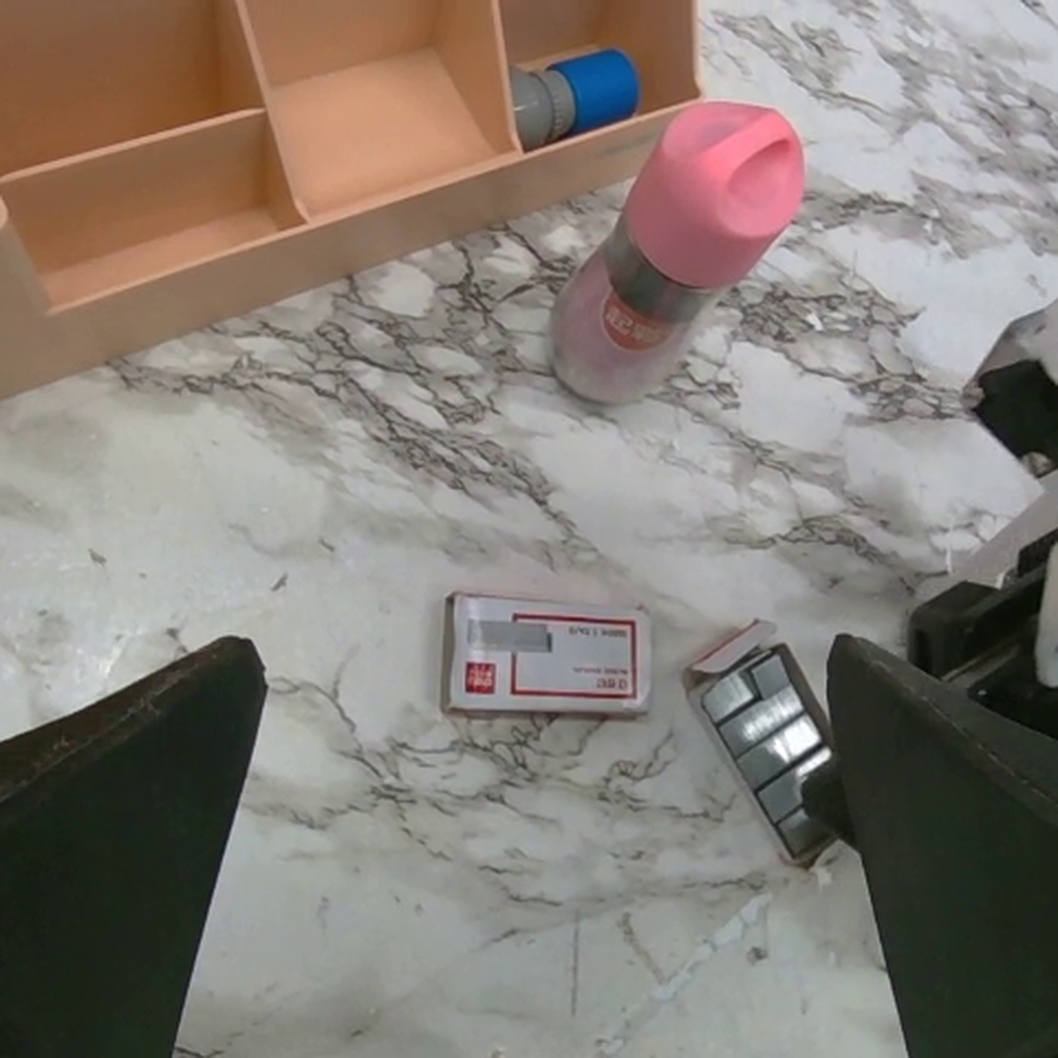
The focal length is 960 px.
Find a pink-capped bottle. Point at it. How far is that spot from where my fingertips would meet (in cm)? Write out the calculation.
Where the fingertips would meet: at (542, 661), depth ≈ 14.9 cm
Pink-capped bottle: at (679, 254), depth ≈ 26.4 cm
Ahead = object depth - fingertip depth = 26.4 - 14.9 = 11.5 cm
Right of the fingertips ≈ 3.3 cm
Down from the fingertips ≈ -9.8 cm
Total distance = sqrt(ahead^2 + right^2 + down^2) = sqrt(11.5^2 + 3.3^2 + (-9.8)^2) = 15.5 cm
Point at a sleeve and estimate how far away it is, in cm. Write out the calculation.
Pixel: (545, 655)
Edges: (444, 653), (651, 656)
Apparent size = sqrt((651 - 444)^2 + (656 - 653)^2) = 207 px
True size ≈ 7.0 cm
Depth = focal length * true size / apparent size = 960 * 7.0 / 207 = 32.5 cm
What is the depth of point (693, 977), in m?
0.321
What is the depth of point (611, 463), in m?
0.359
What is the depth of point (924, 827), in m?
0.109
